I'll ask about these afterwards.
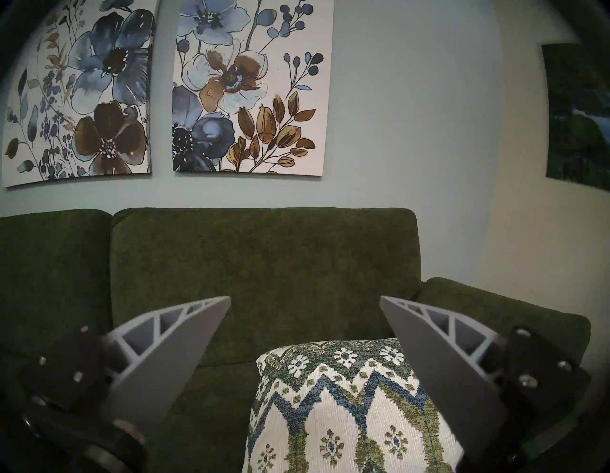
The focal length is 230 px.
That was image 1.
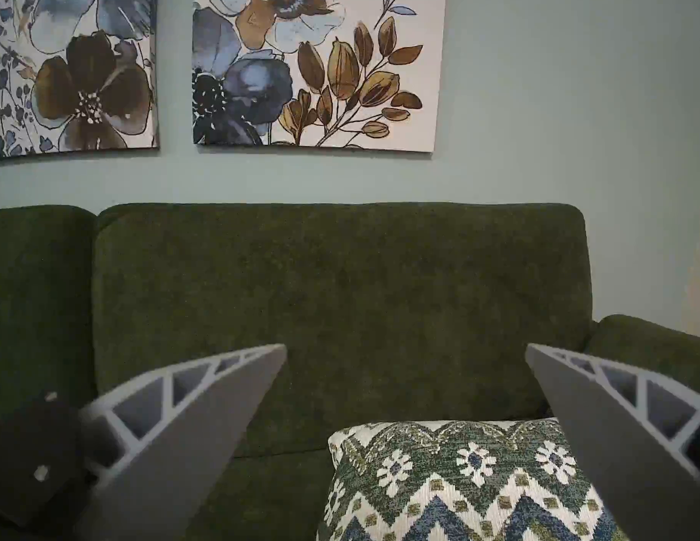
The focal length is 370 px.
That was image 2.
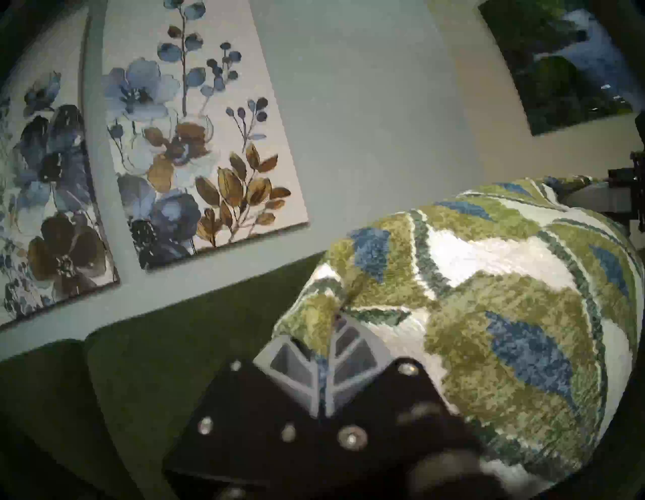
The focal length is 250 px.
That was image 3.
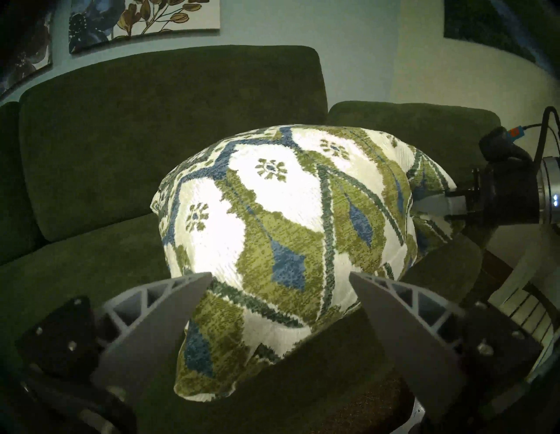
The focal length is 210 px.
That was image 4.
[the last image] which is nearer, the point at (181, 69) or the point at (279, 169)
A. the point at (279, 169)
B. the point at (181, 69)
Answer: A
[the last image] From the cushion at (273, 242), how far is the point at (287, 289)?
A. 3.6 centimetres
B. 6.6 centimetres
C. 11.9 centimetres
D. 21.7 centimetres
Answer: A
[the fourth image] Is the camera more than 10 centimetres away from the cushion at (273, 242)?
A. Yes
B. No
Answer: A
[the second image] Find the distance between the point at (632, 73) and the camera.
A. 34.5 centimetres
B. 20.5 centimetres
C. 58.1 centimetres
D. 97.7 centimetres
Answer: D
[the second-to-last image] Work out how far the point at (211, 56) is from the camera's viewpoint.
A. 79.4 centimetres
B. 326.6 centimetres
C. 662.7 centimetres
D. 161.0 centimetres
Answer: A
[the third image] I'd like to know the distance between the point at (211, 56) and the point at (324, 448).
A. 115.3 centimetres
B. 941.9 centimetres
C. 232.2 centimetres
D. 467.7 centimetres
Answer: A
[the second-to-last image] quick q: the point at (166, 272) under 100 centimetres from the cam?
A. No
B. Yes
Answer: B
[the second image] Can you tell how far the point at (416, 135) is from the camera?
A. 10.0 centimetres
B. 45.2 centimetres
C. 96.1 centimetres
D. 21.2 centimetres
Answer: C
